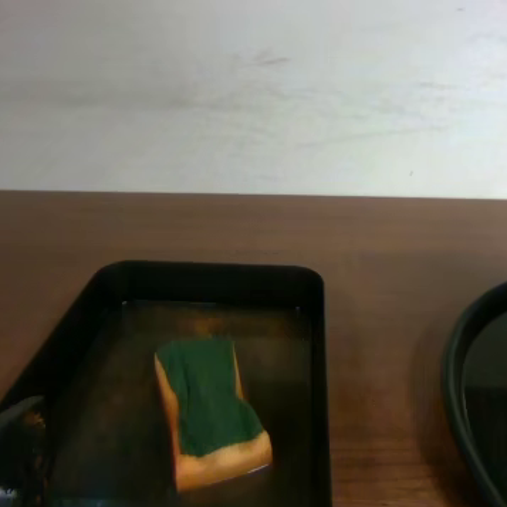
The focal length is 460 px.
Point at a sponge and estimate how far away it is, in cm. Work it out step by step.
Location: (219, 438)
Edge pixels: (167, 417), (248, 403)
Size in the image = √((248 - 167)² + (417 - 403)²) = 82 px
Actual size ≈ 4.9 cm
Distance = focal length × actual size / size in the image = 460 × 4.9 / 82 = 27.5 cm
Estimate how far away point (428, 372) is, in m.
0.34
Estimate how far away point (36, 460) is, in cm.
8.7
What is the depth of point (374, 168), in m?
0.61
